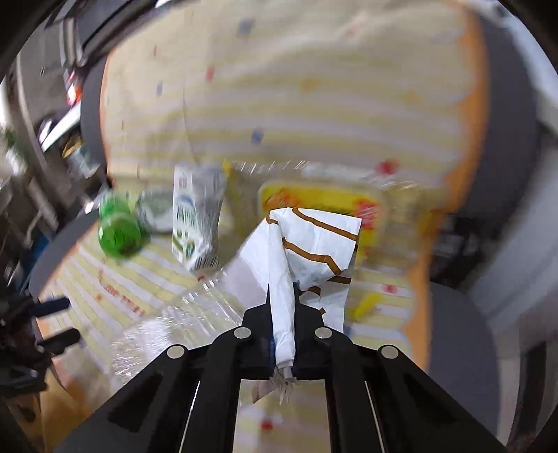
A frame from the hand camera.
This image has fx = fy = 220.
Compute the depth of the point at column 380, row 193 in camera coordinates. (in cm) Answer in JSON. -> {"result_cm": 18.2}
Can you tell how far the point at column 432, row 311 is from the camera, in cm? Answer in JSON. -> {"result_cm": 18.5}
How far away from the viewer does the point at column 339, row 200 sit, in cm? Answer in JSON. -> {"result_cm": 20.1}
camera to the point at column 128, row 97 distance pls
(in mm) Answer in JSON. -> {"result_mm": 225}
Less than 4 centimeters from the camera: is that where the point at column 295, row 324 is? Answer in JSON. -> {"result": false}
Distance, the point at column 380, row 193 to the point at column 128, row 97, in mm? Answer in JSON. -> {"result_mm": 391}
